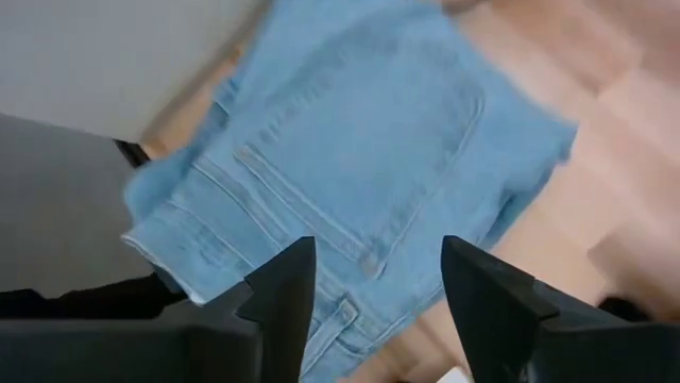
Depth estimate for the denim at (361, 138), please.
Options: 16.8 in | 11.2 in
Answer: 11.2 in
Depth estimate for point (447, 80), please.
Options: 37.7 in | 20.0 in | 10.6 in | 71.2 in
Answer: 10.6 in
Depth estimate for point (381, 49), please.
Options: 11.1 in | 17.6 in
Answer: 11.1 in
